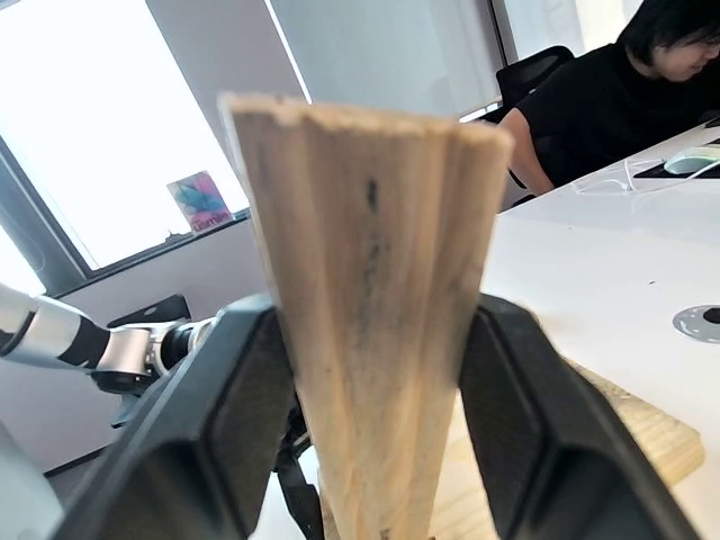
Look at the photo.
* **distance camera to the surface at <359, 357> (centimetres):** 7.6
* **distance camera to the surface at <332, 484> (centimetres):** 10.1
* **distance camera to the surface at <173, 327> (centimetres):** 35.7
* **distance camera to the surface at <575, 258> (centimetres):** 50.9
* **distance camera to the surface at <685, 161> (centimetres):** 64.9
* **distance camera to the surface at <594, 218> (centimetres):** 61.5
